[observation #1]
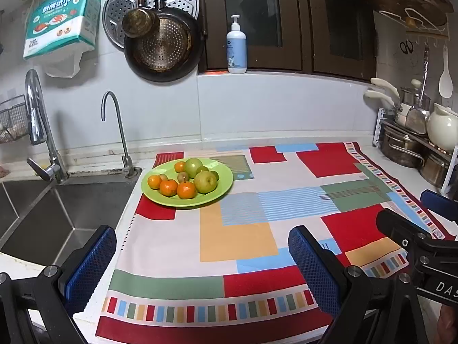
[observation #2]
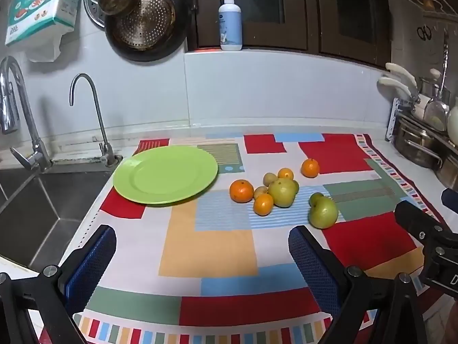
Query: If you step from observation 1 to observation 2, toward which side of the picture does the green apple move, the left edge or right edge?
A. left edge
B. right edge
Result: B. right edge
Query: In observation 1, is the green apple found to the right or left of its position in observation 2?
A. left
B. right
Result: A. left
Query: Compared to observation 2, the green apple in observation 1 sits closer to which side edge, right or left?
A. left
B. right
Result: A. left
